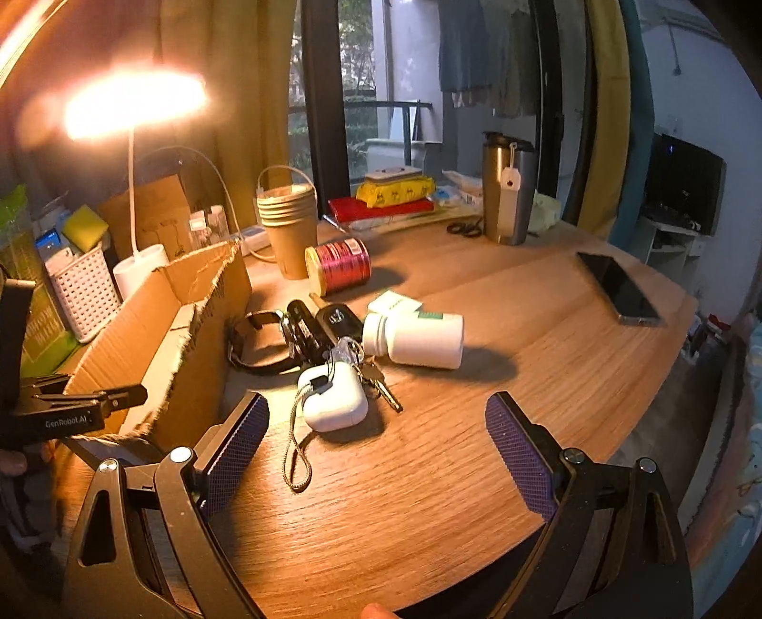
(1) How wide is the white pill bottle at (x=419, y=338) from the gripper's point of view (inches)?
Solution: approx. 1.6in
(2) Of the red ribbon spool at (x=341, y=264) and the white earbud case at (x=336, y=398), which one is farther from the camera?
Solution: the red ribbon spool
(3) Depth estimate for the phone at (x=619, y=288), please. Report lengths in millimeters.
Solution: approx. 279mm
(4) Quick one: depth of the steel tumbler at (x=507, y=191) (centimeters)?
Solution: approx. 34.8cm
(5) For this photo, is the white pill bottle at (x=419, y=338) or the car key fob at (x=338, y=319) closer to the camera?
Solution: the white pill bottle
